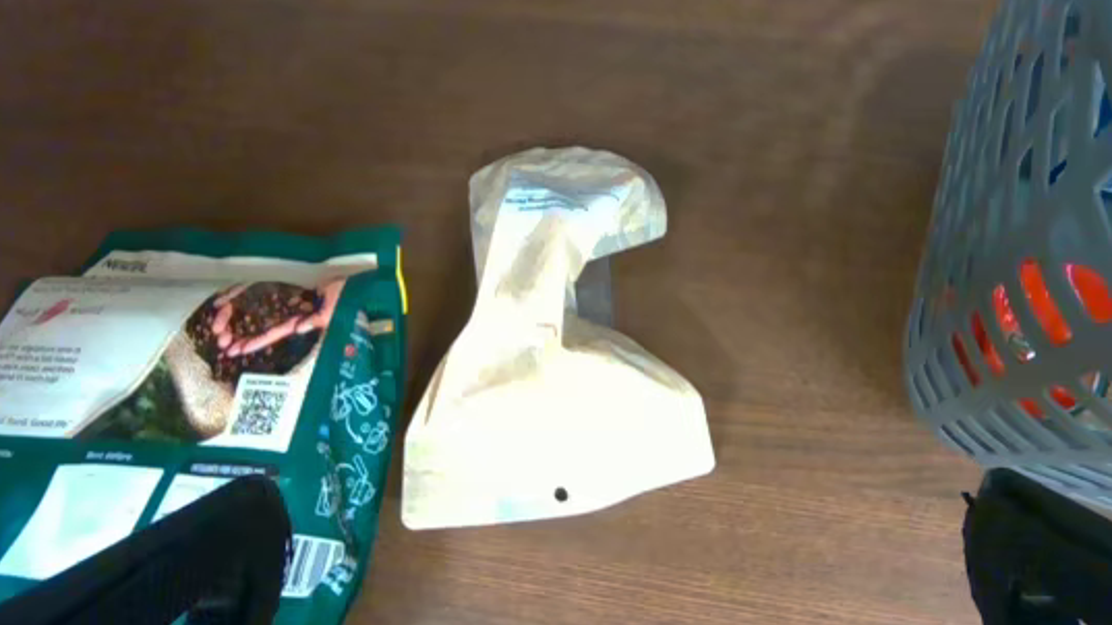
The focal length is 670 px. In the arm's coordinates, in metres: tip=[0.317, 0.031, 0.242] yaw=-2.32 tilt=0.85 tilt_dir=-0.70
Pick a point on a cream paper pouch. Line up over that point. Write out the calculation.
Cream paper pouch: pixel (558, 427)
Spot straight below the gripper: (671, 540)
Error right in the picture ~ -0.053 m
Error up in the picture ~ 0.049 m
Picture right, in the arm's axes = (cos(yaw), sin(yaw)) = (cos(-2.32), sin(-2.32)) = (-0.681, -0.732)
Picture up, in the arm's axes = (-sin(yaw), cos(yaw)) = (0.732, -0.681)
Move = error right * picture right + error up * picture up = -0.053 * (-0.681, -0.732) + 0.049 * (0.732, -0.681) = (0.072, 0.005) m
Target = tip + move = (0.317, 0.031) + (0.072, 0.005) = (0.389, 0.036) m
Distance to move = sqrt(0.072**2 + 0.005**2) = 0.072 m
Lined up to begin with (within 0.02 m)? 0.072 >= 0.02, so no
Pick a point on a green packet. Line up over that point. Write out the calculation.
Green packet: pixel (191, 367)
Spot straight below the gripper: (671, 540)
Error right in the picture ~ -0.217 m
Error up in the picture ~ 0.070 m
Picture right, in the arm's axes = (cos(yaw), sin(yaw)) = (cos(-2.32), sin(-2.32)) = (-0.681, -0.732)
Picture up, in the arm's axes = (-sin(yaw), cos(yaw)) = (0.732, -0.681)
Move = error right * picture right + error up * picture up = -0.217 * (-0.681, -0.732) + 0.070 * (0.732, -0.681) = (0.199, 0.111) m
Target = tip + move = (0.317, 0.031) + (0.199, 0.111) = (0.516, 0.142) m
Distance to move = sqrt(0.199**2 + 0.111**2) = 0.228 m
Lined up to begin with (within 0.02 m)? 0.228 >= 0.02, so no
